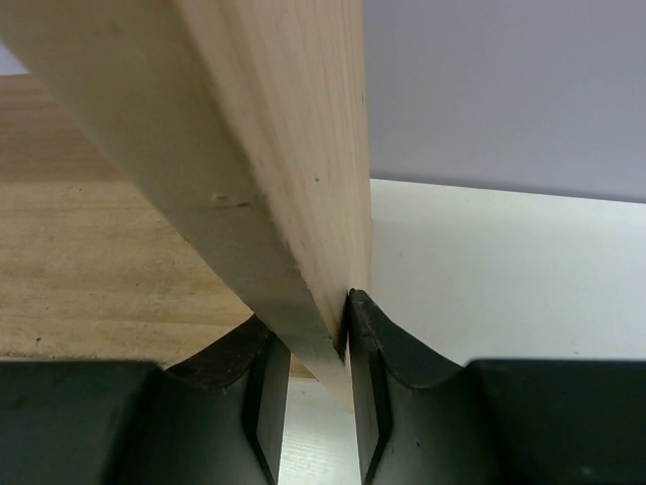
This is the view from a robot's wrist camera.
please estimate depth for the spot at pixel [427, 220]
In m, please.
0.430m
Tell me how far it is between the spot at pixel [375, 377] and the spot at pixel [434, 177]. In m, please.
0.403m
Distance of the spot at pixel [117, 269] from the lens? In m, please.
0.222m
Length of the straight line joining the spot at pixel [460, 279] and the spot at pixel [46, 432]? In m, please.
0.400m
Next: the spot at pixel [258, 380] or the spot at pixel [434, 177], which is closer to the camera?
The spot at pixel [258, 380]
What's the distance to the spot at pixel [460, 279] from the camera position? In m, please.
0.396m
What's the z-distance of the spot at pixel [375, 377] from the camera? In m, please.
0.072m
Give the depth of the spot at pixel [46, 432] relative to the camera. In m, please.
0.030m
